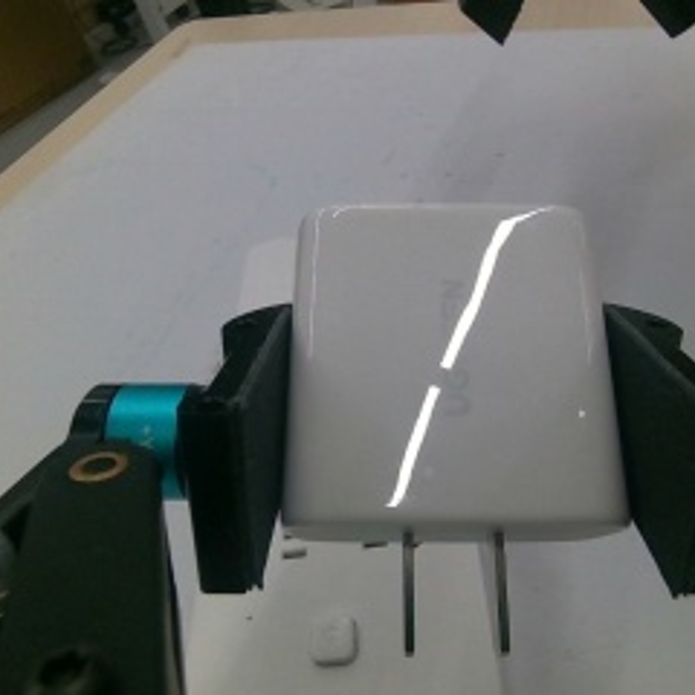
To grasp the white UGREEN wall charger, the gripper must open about 46 millimetres.
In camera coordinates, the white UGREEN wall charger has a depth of 86 millimetres.
